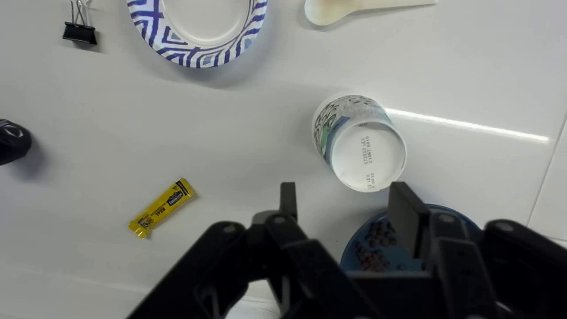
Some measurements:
[INFO] the spot at pixel (40, 140) depth estimate (centimeters): 43.4
[INFO] the spot at pixel (253, 61) depth (centimeters): 39.1
[INFO] closer to viewer the spot at pixel (445, 227) vs the spot at pixel (21, 23): spot at pixel (445, 227)
[INFO] the spot at pixel (158, 39) or the spot at pixel (79, 273) in front: spot at pixel (158, 39)
